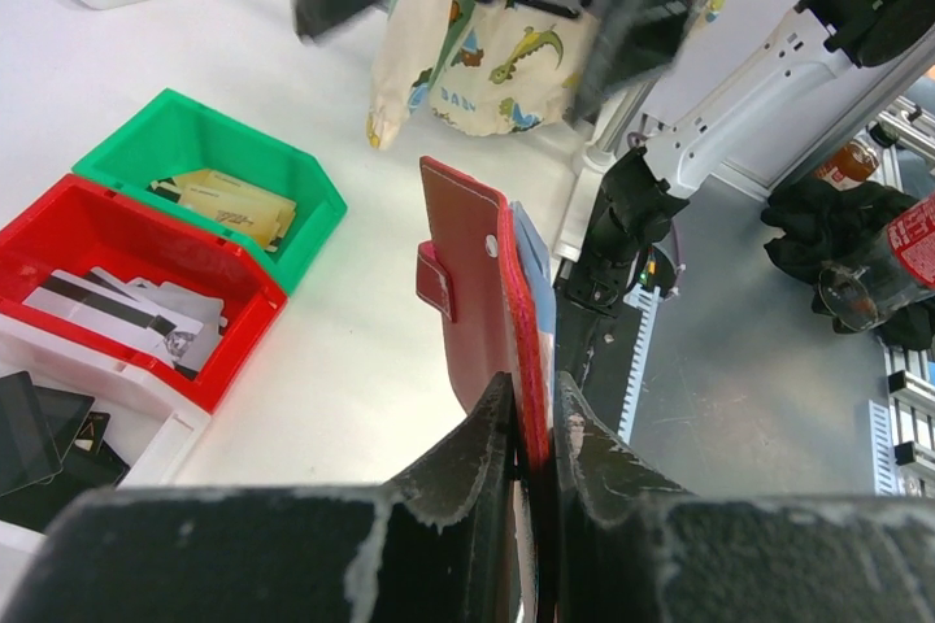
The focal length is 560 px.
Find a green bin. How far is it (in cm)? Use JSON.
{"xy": [177, 139], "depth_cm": 52.0}
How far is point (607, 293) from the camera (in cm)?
66.6
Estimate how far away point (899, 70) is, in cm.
72.9
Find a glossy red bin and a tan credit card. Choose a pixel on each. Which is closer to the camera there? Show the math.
Glossy red bin: at (85, 227), depth ≈ 45.8 cm
Tan credit card: at (246, 214), depth ≈ 53.8 cm
Compare the depths: 45.8 < 53.8
Closer to the camera: glossy red bin
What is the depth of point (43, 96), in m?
0.535
